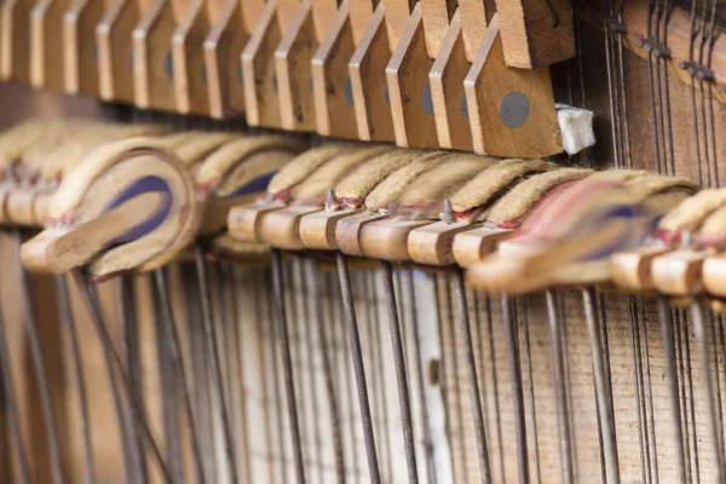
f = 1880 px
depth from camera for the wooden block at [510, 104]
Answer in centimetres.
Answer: 52.0 cm.
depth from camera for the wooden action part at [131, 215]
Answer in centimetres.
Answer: 56.4 cm.
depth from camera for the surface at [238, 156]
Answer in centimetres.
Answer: 59.7 cm.
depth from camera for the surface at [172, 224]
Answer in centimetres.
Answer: 57.7 cm.
